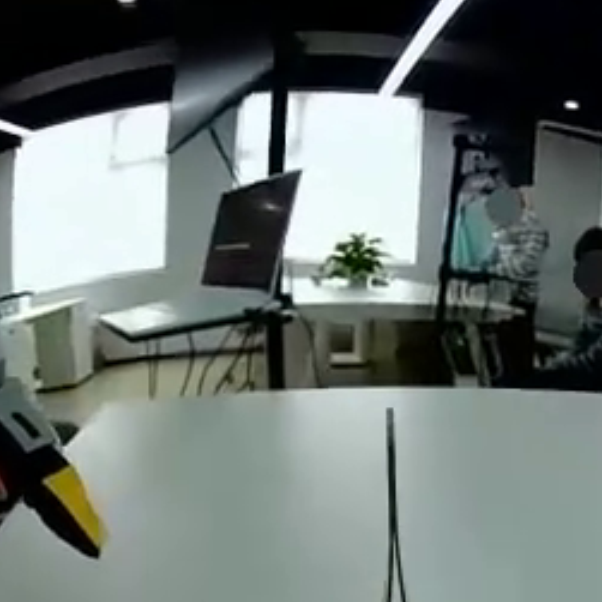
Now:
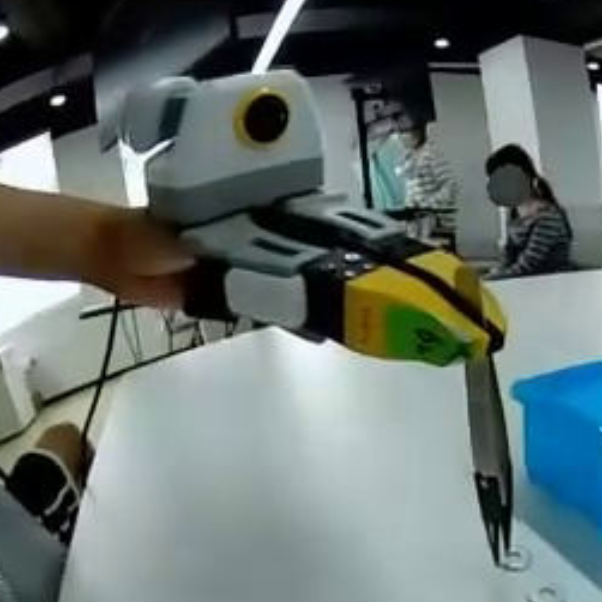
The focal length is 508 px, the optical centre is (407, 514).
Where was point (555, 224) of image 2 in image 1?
out of view
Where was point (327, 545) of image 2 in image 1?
out of view
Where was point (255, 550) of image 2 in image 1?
out of view
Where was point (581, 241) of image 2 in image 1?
out of view
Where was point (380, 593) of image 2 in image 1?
out of view
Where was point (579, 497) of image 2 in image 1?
out of view
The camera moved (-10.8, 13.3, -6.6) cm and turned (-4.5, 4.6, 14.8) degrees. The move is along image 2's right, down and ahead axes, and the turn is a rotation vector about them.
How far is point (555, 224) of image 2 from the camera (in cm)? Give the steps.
Match in image 1: out of view, so can't triangulate
Depth ≈ 185.0 cm
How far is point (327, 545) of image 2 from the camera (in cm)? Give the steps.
Match in image 1: out of view, so can't triangulate
Depth ≈ 25.0 cm
